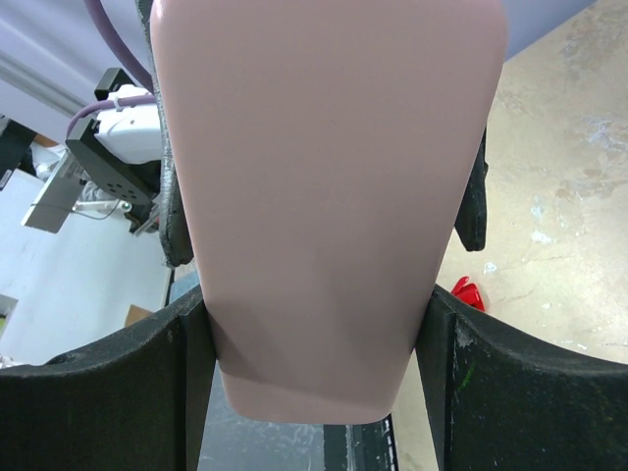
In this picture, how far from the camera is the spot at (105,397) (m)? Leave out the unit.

0.063

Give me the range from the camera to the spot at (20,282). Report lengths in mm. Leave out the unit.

2222

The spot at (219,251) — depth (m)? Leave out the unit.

0.100

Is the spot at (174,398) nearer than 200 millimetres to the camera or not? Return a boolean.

True

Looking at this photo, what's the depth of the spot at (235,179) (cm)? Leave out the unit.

8.9

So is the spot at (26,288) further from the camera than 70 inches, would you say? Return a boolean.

True

